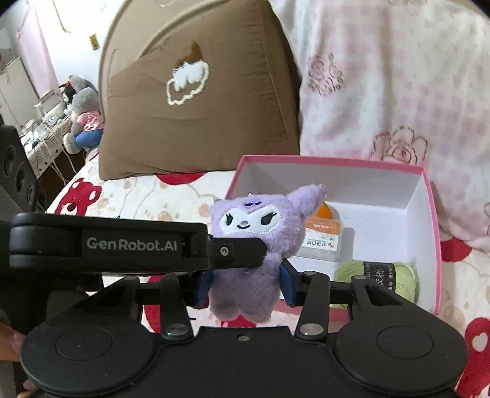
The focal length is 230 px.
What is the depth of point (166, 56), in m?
0.426
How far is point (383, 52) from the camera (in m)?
0.210
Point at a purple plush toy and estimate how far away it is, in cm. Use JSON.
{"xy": [274, 219], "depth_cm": 12.6}
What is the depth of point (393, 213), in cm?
33.1
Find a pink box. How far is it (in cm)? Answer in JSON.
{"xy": [383, 203], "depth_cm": 33.8}
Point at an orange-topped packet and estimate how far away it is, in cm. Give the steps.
Pixel: (324, 232)
Edge pixels: (317, 259), (323, 218)
Apparent size = √((323 - 317)² + (259 - 218)²) = 41 px
Actual size ≈ 6.2 cm
Distance = focal length × actual size / apparent size = 230 × 6.2 / 41 = 34.8 cm
